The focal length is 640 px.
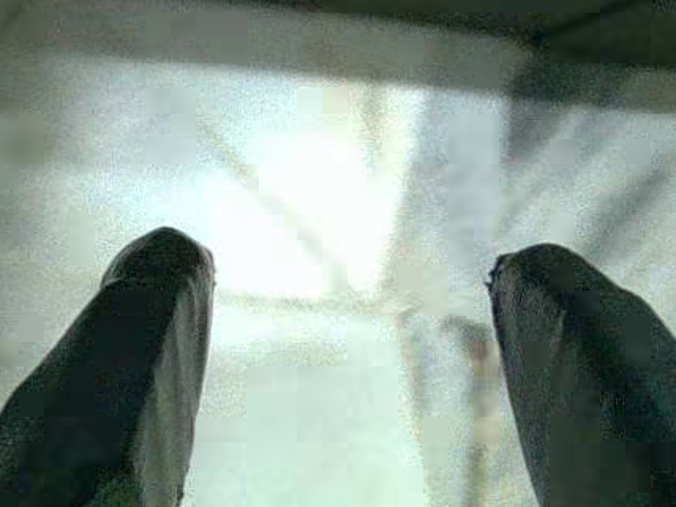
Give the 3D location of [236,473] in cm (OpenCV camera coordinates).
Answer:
(-8.9, 19.0, 55.8)

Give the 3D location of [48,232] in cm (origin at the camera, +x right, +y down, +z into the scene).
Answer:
(-23.2, -1.6, 50.2)

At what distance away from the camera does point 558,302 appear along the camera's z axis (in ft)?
0.269

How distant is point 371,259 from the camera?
0.625 meters

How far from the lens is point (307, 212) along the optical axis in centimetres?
59.8

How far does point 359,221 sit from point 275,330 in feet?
0.434

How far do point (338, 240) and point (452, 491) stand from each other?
26.9 centimetres

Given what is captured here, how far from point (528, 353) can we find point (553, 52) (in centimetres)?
73.9

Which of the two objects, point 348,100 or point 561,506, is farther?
point 348,100

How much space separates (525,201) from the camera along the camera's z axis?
714mm

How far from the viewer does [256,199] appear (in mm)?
578

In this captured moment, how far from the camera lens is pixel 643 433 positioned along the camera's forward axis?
0.205 feet

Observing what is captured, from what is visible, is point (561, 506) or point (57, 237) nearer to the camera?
point (561, 506)

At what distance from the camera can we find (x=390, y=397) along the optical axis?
620mm

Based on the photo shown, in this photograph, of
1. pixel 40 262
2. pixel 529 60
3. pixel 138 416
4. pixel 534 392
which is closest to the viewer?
pixel 138 416

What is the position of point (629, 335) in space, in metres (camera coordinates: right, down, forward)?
(0.032, 0.009, 0.073)

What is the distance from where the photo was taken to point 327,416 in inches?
23.41

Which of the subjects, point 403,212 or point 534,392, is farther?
point 403,212

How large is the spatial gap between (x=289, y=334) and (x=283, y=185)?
135 mm

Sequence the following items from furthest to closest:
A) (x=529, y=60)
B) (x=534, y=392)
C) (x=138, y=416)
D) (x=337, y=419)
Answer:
1. (x=529, y=60)
2. (x=337, y=419)
3. (x=534, y=392)
4. (x=138, y=416)

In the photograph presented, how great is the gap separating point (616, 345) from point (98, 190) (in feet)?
1.664

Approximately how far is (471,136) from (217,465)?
16.14 inches

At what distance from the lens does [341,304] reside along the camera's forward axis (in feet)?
1.997
